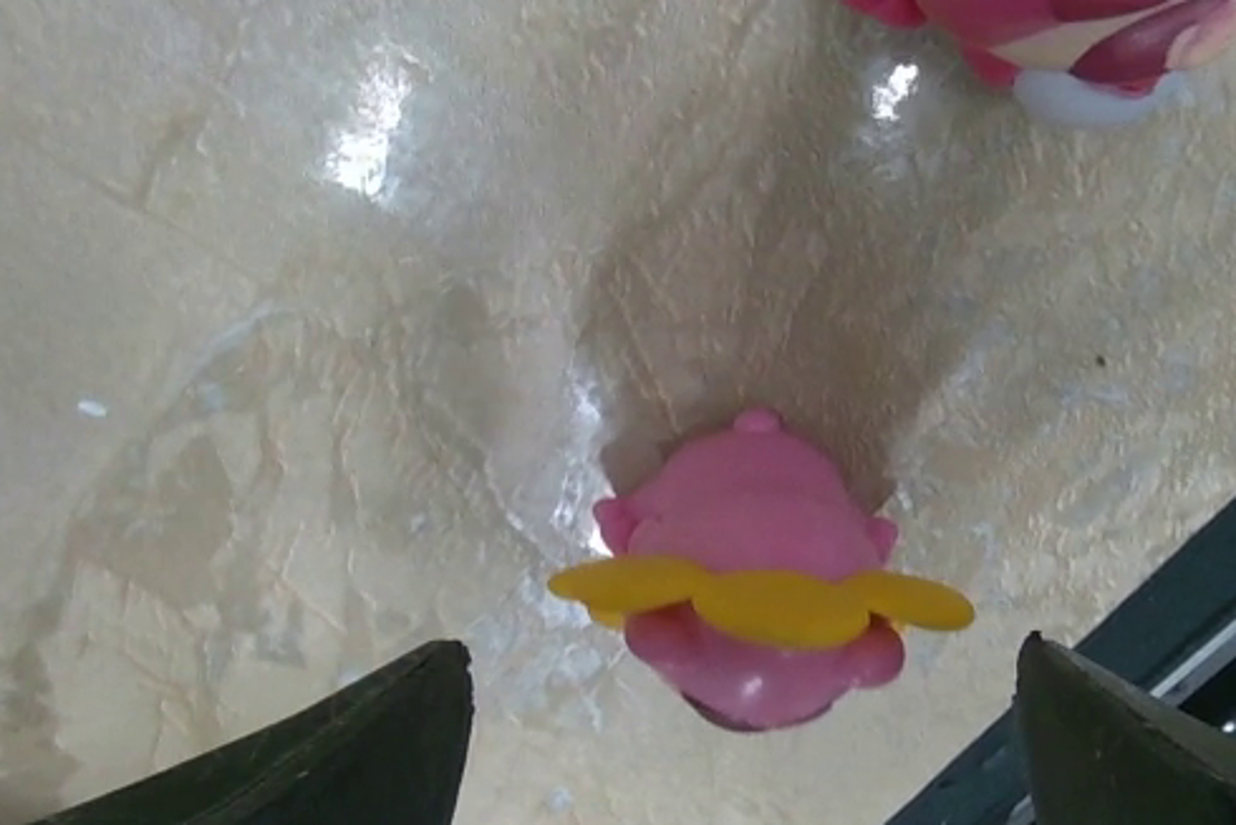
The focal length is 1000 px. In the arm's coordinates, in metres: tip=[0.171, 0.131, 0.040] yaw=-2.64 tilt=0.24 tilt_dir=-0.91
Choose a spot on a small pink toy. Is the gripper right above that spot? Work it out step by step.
Small pink toy: pixel (750, 586)
Where the gripper would land: (742, 664)
Gap right in the image ≈ 0.002 m
Gap up in the image ≈ 0.027 m
Image right, in the arm's axes = (cos(yaw), sin(yaw)) = (cos(-2.64), sin(-2.64)) = (-0.877, -0.481)
Image up, in the arm's axes = (-sin(yaw), cos(yaw)) = (0.481, -0.877)
Move = gap right × image right + gap up × image up = 0.002 × (-0.877, -0.481) + 0.027 × (0.481, -0.877) = (0.011, -0.025) m
New position = tip + move = (0.171, 0.131) + (0.011, -0.025) = (0.182, 0.106) m
Length of the move = √(0.011² + (-0.025)²) = 0.027 m
Lined up (within 0.02 m)? 0.027 ≥ 0.02, so no
